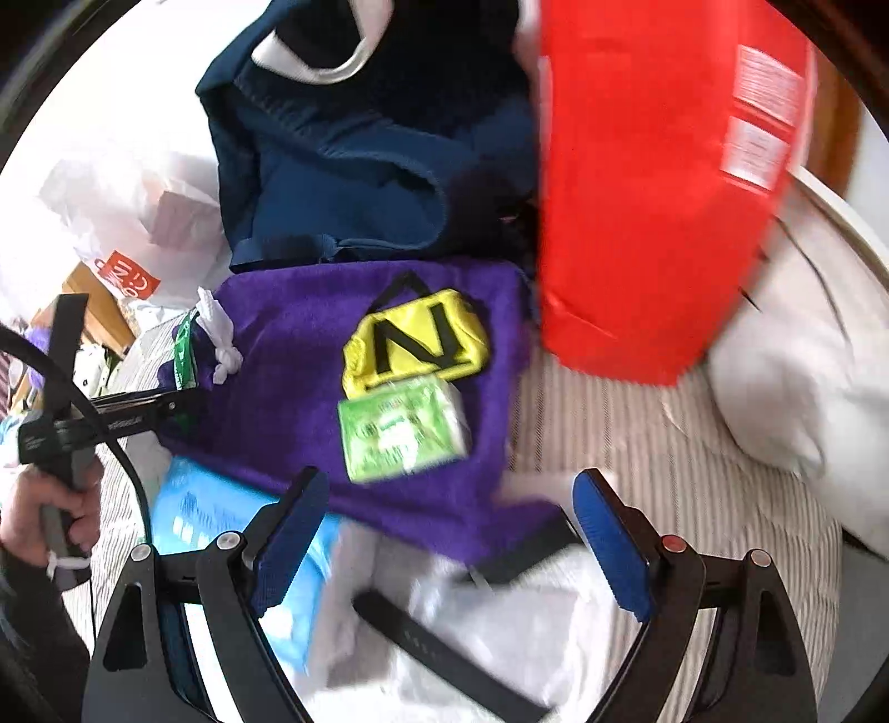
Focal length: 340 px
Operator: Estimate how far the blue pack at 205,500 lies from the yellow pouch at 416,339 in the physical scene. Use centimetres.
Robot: 19 centimetres.
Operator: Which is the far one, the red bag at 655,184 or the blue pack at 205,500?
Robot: The blue pack.
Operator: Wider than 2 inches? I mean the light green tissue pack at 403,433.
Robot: Yes.
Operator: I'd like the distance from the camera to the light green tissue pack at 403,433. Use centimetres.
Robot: 20 centimetres.
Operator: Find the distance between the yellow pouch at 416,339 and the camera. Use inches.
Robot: 10 inches.
